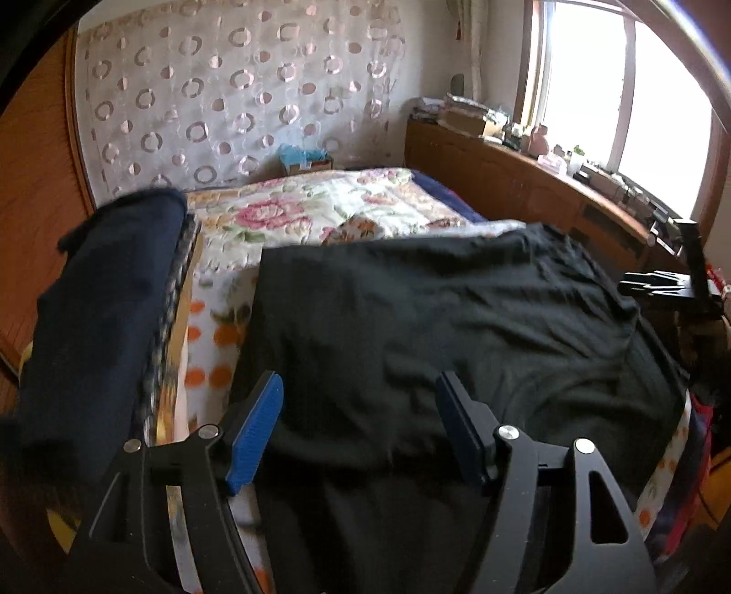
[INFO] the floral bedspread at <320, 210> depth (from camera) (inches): 37
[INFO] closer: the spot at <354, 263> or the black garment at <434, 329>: black garment at <434, 329>
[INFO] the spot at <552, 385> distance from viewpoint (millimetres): 197
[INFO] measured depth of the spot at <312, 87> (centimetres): 139
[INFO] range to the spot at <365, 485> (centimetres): 14
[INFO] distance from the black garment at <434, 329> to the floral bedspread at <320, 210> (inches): 32
